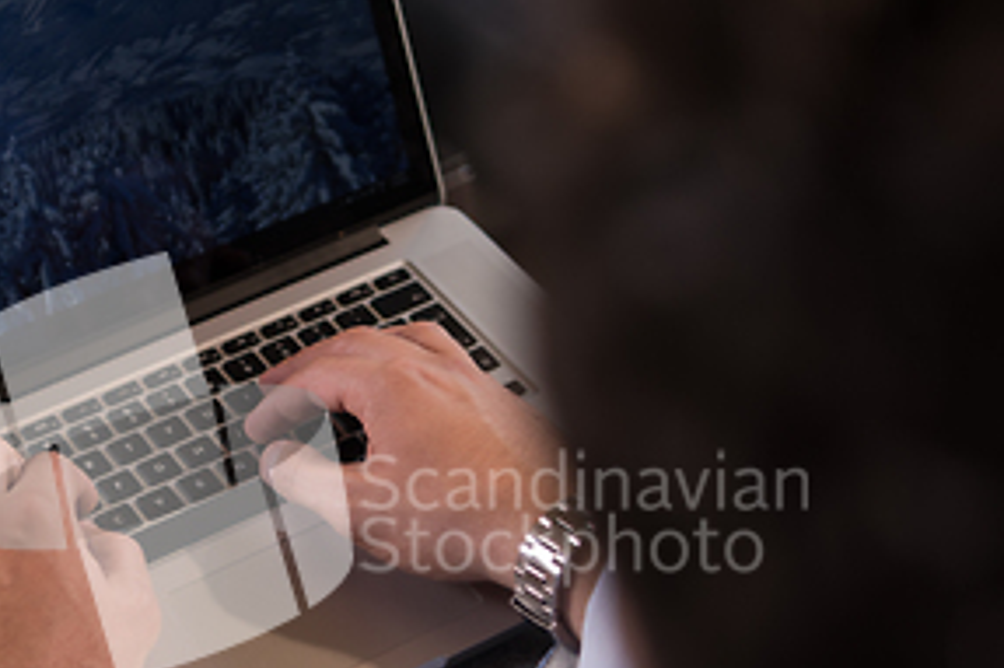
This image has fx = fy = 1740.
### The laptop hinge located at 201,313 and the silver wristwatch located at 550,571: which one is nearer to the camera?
The silver wristwatch.

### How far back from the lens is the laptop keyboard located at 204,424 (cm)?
79.2 cm.

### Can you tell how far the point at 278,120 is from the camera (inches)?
31.5 in.

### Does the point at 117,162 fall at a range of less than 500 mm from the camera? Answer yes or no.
No.

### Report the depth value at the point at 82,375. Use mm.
810 mm.

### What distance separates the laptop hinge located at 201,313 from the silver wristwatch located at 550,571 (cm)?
23.4 cm.

